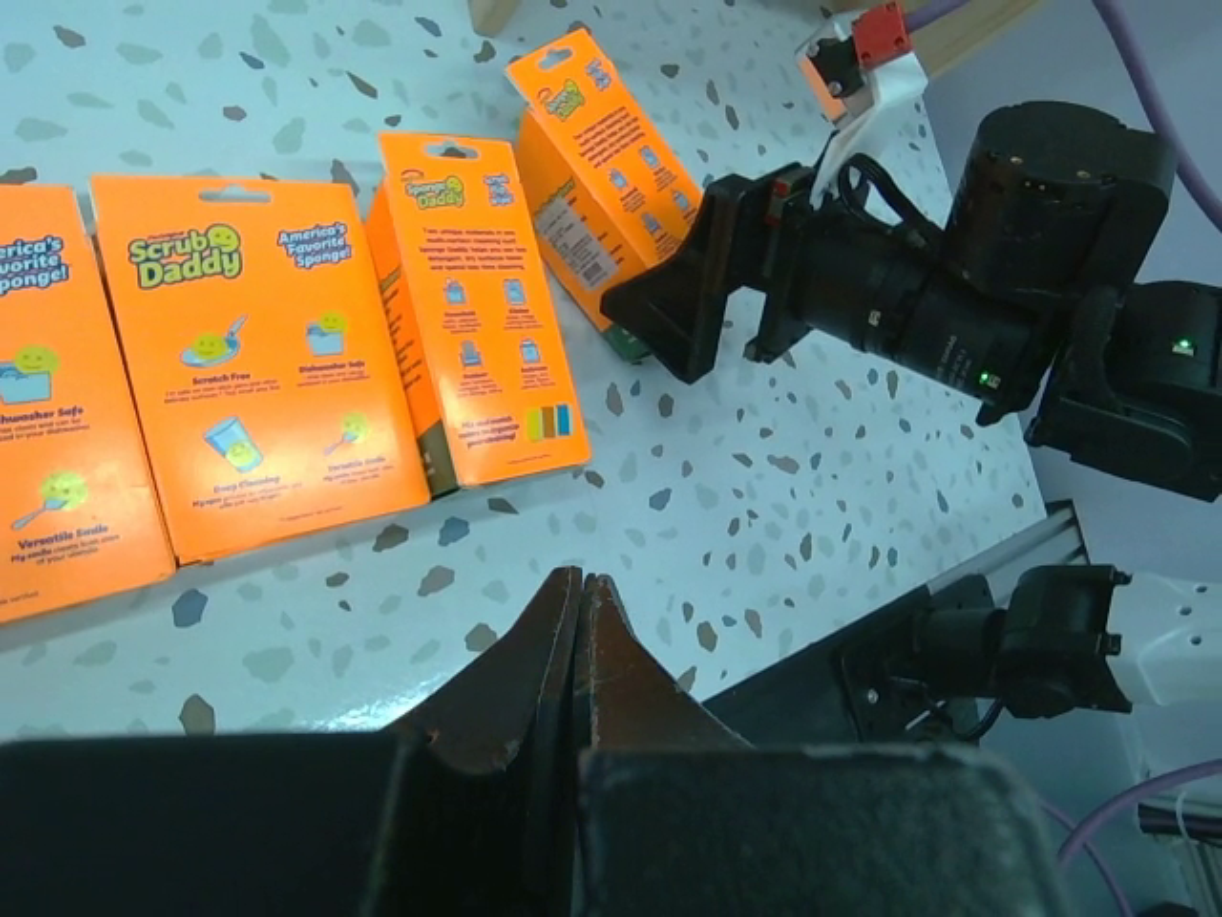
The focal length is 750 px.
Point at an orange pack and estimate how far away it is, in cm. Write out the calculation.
Pixel: (243, 287)
Edges: (216, 179), (302, 532)
Apparent size = √((302 - 216)² + (532 - 179)²) = 363 px
True size ≈ 15.0 cm
Distance from the camera = focal length × true size / apparent size = 750 × 15.0 / 363 = 31.0 cm
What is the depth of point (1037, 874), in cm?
3.0
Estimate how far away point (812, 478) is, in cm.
53.9
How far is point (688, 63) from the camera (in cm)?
54.7
